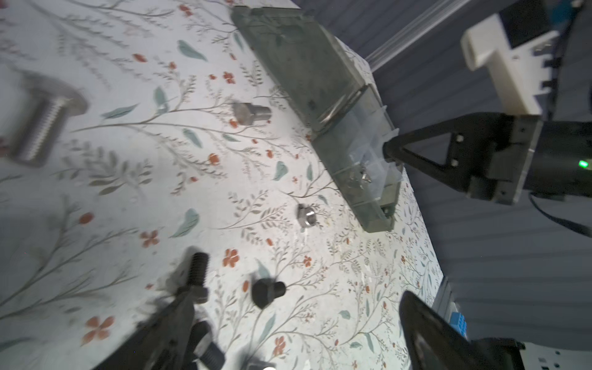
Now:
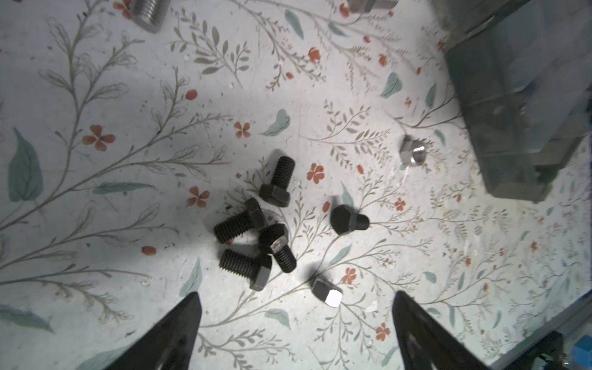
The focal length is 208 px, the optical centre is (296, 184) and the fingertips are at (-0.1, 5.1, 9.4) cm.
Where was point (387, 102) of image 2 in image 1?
[279, 183]
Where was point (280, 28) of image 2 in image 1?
[179, 143]
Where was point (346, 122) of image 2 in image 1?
[250, 206]
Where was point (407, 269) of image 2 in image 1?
[326, 316]
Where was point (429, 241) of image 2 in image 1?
[336, 283]
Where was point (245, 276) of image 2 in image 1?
out of view
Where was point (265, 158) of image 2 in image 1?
[178, 259]
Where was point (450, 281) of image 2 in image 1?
[360, 312]
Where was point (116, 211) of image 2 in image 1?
out of view
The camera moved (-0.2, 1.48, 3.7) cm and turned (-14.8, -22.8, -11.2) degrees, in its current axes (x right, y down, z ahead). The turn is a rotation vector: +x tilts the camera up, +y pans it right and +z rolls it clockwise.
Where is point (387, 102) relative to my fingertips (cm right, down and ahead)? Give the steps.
Same point in image 1: (279, 183)
Lens distortion: small, but non-square pixels can throw off triangulation
Depth ≈ 20.9 cm
Right of the camera ≈ 9.1 cm
Down from the camera ≈ -7.8 cm
From the fingertips = (right, down, depth) - fingertips = (9.1, -7.8, 20.9) - (-0.1, 5.1, 9.4) = (9.2, -12.9, 11.5) cm
Between the fingers? no
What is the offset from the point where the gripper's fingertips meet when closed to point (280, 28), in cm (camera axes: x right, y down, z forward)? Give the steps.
Same point in image 1: (179, 143)
Lens distortion: small, but non-square pixels can throw off triangulation
Depth ≈ 16.4 cm
Right of the camera ≈ -1.3 cm
Down from the camera ≈ -11.6 cm
From the fingertips = (right, down, depth) - fingertips = (-1.3, -11.6, 16.4) - (-0.1, 5.1, 9.4) = (-1.2, -16.7, 7.0) cm
Between the fingers? no
